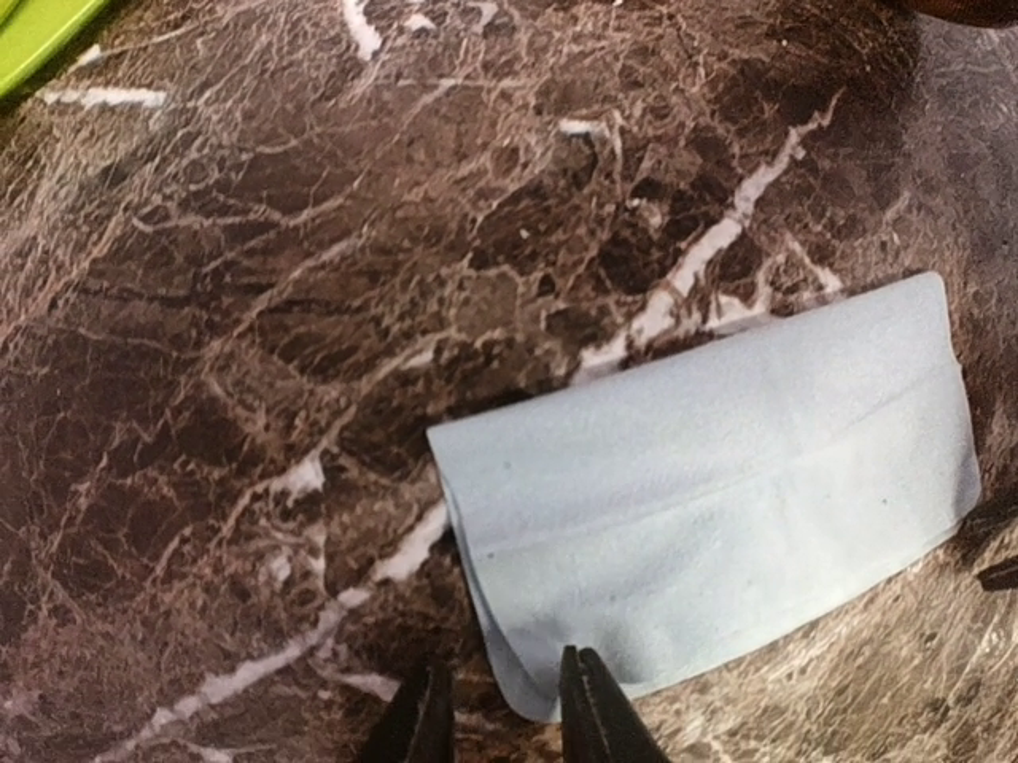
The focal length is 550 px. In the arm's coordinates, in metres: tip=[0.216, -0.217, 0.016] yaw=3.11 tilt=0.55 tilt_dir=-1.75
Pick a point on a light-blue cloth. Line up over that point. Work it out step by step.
Light-blue cloth: pixel (662, 515)
Where the gripper would land: (505, 662)
Gap right in the picture: about 0.031 m
Gap up in the picture: about 0.029 m
Picture right, in the arm's axes = (cos(yaw), sin(yaw)) = (cos(3.11), sin(3.11)) = (-1.000, 0.032)
Picture up, in the arm's axes = (-sin(yaw), cos(yaw)) = (-0.032, -1.000)
Move = gap right * picture right + gap up * picture up = 0.031 * (-1.000, 0.032) + 0.029 * (-0.032, -1.000) = (-0.032, -0.028) m
Target = tip + move = (0.216, -0.217) + (-0.032, -0.028) = (0.184, -0.245) m
Length of the move = sqrt((-0.032)^2 + (-0.028)^2) = 0.043 m
Lined up before the move (within 0.02 m)? 0.043 >= 0.02, so no
